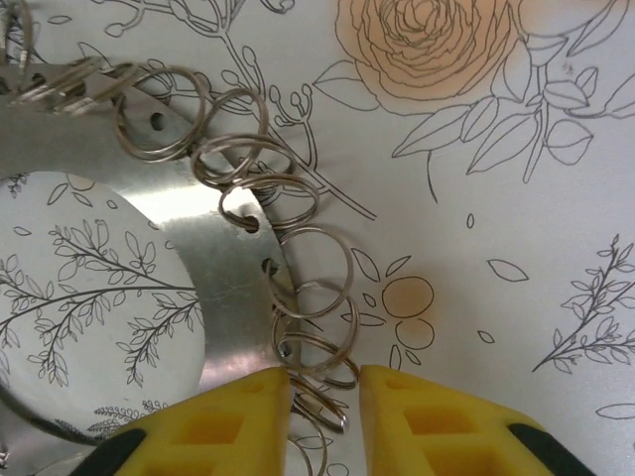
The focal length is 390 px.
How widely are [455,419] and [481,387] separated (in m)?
0.034

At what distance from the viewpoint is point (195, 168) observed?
98 millimetres

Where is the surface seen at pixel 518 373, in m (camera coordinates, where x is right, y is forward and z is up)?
(0.049, 0.096, -0.034)

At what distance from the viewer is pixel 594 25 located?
7.8cm

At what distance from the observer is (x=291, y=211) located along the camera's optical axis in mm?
97

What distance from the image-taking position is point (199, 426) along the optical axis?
7.1 cm

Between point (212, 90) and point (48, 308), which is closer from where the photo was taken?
point (212, 90)

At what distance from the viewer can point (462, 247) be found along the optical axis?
0.092 m

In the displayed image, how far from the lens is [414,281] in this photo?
0.096 m

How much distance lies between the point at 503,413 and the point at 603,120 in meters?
0.064

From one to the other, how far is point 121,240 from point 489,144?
9.9 centimetres

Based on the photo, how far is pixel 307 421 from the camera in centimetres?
11.0

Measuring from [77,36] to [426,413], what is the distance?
120 millimetres

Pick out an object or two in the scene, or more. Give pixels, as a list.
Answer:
- split ring (319,369)

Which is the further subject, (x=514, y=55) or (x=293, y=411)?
(x=293, y=411)

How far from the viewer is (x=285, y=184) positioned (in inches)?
3.76

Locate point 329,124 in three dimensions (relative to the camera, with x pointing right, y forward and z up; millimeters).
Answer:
(2, 91, 27)
